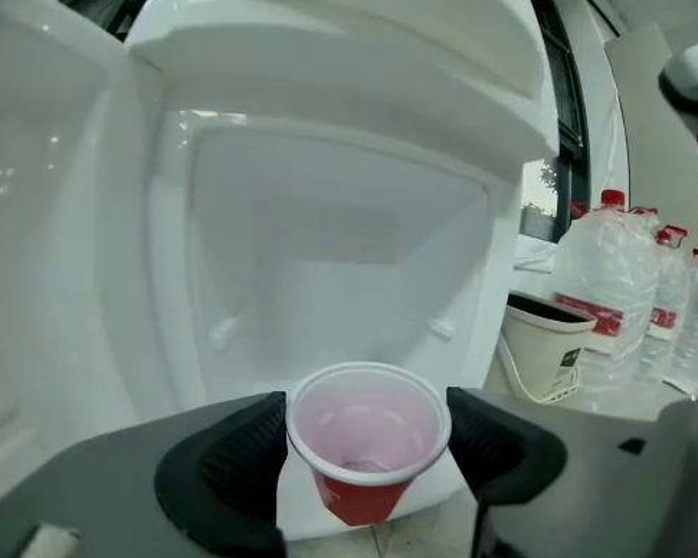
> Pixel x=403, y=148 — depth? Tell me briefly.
The photo places pixel x=403, y=148 at a depth of 0.136 m.
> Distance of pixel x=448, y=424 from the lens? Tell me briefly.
The camera sees pixel x=448, y=424 at a depth of 0.069 m.
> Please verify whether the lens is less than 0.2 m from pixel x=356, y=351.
No
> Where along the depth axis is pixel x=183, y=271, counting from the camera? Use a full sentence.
From where the picture was taken, pixel x=183, y=271 is about 0.117 m away.
